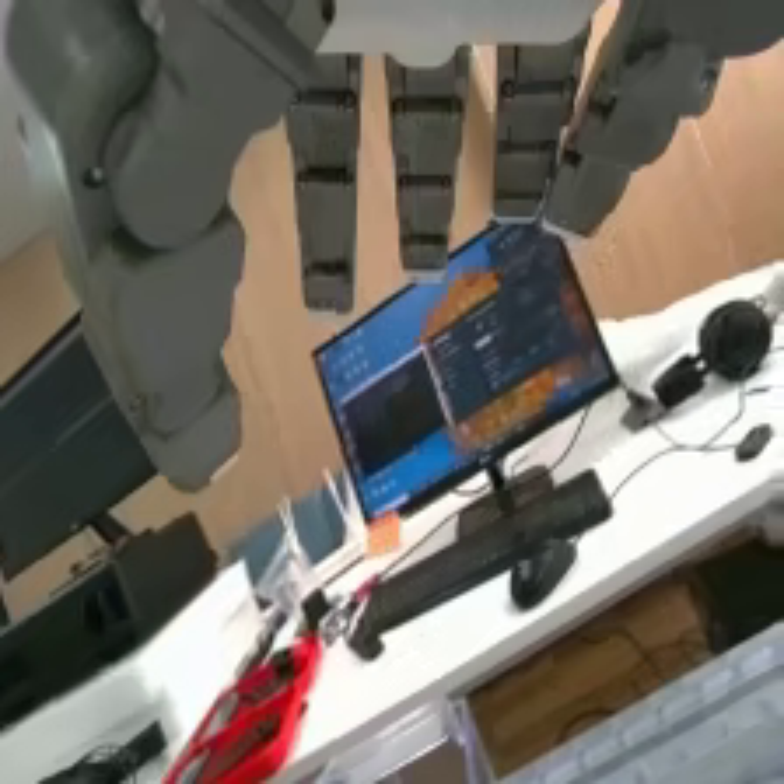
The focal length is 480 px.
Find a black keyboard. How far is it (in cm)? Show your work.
Pixel: (568, 509)
Edges: (350, 636), (600, 488)
Size in pixels = sqrt((600 - 350)^2 + (636 - 488)^2) = 291 px
Real size ≈ 42.4 cm
Depth = focal length * real size / size in pixels = 480 * 42.4 / 291 = 69.9 cm
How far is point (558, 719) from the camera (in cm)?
156.4
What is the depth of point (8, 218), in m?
2.500
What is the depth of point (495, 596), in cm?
66.6
